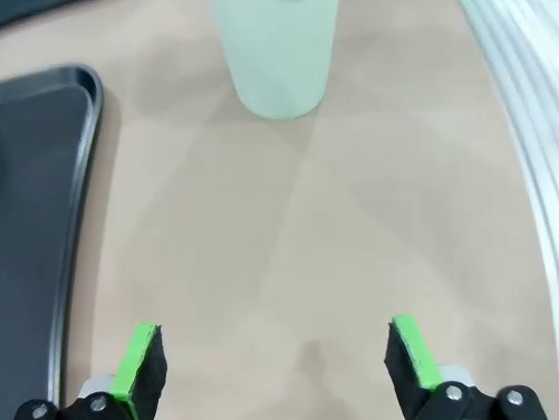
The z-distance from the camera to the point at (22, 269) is 9 in.
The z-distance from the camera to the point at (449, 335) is 8 in.
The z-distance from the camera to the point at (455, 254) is 9 in.
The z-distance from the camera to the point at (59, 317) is 9 in.
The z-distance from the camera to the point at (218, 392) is 8 in.
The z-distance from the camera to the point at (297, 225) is 10 in.
